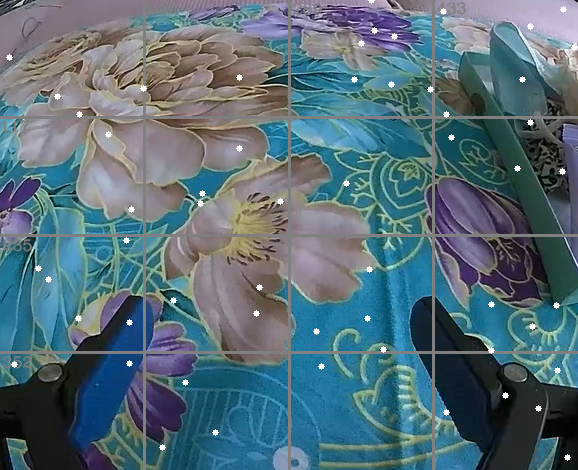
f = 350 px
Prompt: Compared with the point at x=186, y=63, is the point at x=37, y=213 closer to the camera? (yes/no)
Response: Yes.

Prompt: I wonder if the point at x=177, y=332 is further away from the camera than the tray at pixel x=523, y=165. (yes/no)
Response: No.

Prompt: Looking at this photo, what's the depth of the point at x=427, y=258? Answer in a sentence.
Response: The point at x=427, y=258 lies at roughly 17.8 cm from the camera.

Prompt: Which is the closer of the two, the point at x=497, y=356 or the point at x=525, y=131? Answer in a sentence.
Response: Weighing the point at x=497, y=356 against the point at x=525, y=131 for camera distance, the nearer is the point at x=497, y=356.

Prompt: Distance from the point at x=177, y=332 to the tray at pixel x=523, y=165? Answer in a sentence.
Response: The tray at pixel x=523, y=165 and the point at x=177, y=332 are 22.1 cm apart.

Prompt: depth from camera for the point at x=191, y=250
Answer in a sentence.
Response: In camera coordinates, the point at x=191, y=250 has a depth of 18.4 cm.

